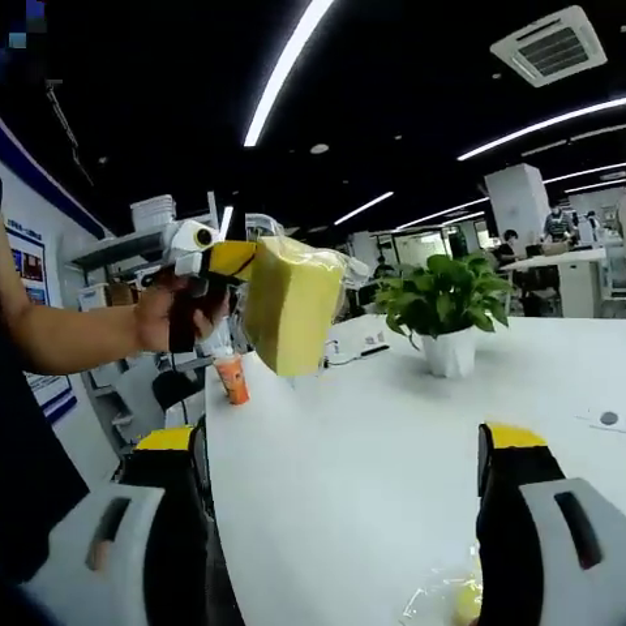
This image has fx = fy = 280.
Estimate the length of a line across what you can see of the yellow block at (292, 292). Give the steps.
Real size ≈ 8.5 cm
Opposite edges: (271, 368), (306, 244)
Size in pixels = √((306 − 271)² + (368 − 244)²) = 129 px
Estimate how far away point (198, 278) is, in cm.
24.0
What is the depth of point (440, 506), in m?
0.288
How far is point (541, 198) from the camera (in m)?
4.197
